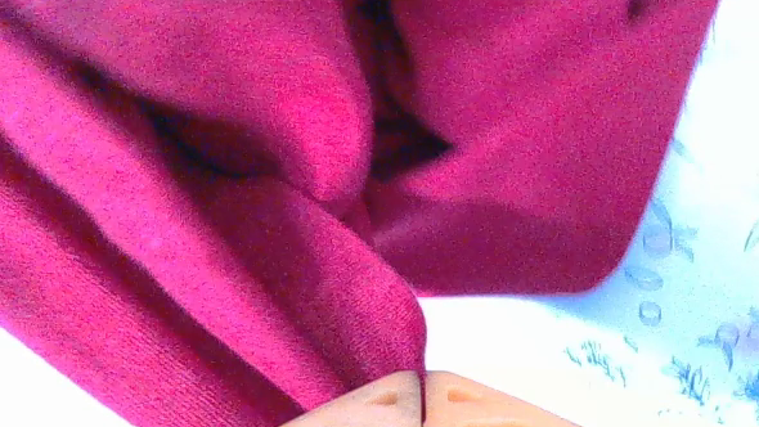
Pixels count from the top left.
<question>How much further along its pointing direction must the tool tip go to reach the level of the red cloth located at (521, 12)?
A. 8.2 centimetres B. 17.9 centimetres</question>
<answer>A. 8.2 centimetres</answer>
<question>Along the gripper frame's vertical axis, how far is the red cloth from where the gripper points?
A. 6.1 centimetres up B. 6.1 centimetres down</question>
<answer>A. 6.1 centimetres up</answer>
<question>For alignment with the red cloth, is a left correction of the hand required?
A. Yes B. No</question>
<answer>B. No</answer>
